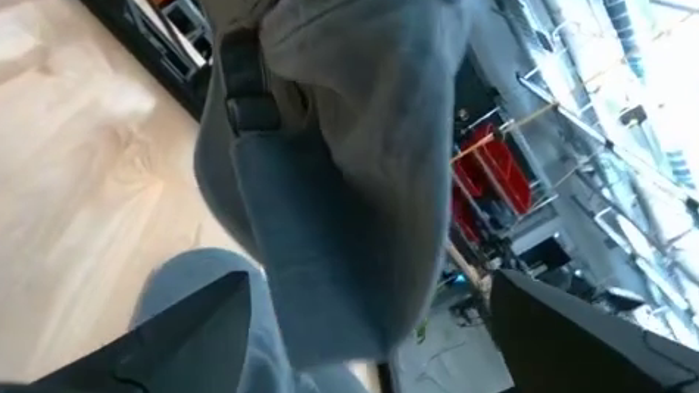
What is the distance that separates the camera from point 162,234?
382 millimetres

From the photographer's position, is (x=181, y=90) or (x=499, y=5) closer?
(x=181, y=90)

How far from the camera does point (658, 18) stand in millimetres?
4060

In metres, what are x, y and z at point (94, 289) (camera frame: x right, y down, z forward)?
(-0.164, 0.060, 0.292)

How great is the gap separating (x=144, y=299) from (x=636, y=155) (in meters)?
5.383

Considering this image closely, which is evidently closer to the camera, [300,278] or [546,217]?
[300,278]

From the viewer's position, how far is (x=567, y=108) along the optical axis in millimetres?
4959

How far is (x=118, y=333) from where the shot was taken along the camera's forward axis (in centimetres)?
28.6

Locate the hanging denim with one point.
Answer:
[334, 161]

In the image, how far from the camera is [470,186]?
4656 mm

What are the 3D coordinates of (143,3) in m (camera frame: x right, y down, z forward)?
(-0.268, -0.250, 0.603)

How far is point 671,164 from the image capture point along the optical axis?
464.5 centimetres

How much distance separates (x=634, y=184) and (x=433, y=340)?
279.5cm

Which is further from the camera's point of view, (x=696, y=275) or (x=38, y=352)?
(x=696, y=275)

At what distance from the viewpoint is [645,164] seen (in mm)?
4777

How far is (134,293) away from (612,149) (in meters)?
5.354

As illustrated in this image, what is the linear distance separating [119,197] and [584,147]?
5.342 meters

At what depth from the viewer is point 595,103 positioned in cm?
489.9
